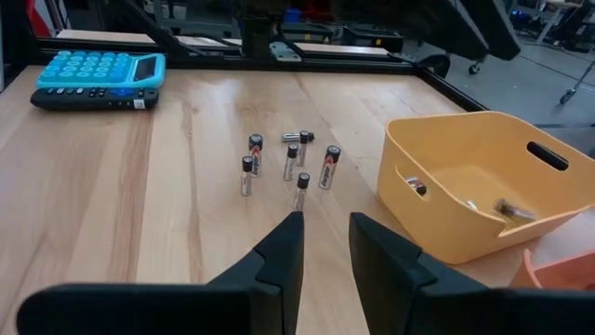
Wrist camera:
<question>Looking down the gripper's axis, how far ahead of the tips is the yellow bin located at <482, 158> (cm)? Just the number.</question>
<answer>27.1</answer>
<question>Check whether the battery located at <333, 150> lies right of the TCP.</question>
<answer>yes</answer>
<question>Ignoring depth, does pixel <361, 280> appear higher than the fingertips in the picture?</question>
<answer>no</answer>
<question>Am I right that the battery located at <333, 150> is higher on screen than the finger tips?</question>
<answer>yes</answer>
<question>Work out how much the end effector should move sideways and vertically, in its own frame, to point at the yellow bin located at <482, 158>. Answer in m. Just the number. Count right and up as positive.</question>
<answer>(+0.225, -0.068)</answer>
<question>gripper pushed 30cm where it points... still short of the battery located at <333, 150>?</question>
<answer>no</answer>
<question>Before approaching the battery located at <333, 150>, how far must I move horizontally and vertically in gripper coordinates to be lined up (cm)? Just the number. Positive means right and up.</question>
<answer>(+2.4, -3.4)</answer>
